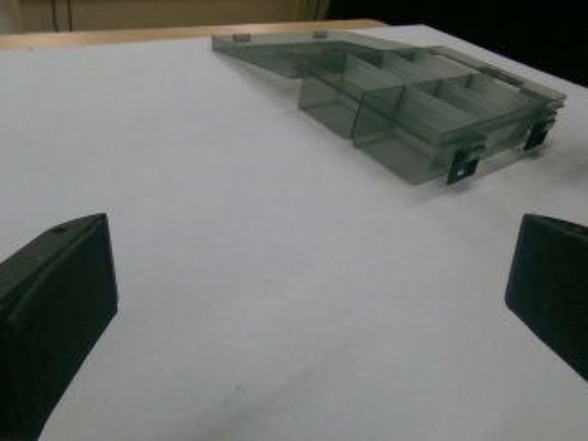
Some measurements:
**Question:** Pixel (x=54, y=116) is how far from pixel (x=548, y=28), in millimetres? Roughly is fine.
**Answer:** about 1122 millimetres

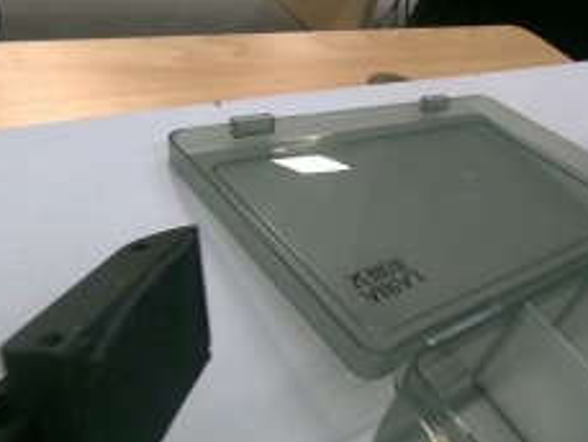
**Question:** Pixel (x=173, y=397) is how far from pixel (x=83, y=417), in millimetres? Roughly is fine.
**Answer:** about 24 millimetres

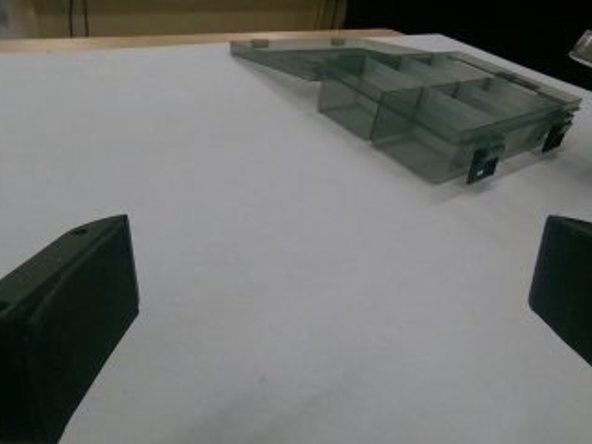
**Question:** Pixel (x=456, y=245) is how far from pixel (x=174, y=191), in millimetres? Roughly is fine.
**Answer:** about 158 millimetres

